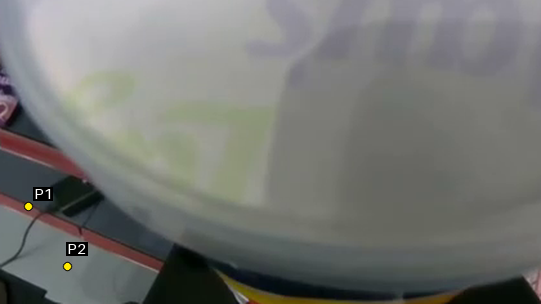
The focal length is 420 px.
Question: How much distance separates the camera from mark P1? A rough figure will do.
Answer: It's 1.17 m away.

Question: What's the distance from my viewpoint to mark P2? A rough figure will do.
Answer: Maybe 1.18 m.

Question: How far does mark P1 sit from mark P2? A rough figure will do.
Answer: It's about 0.19 m.

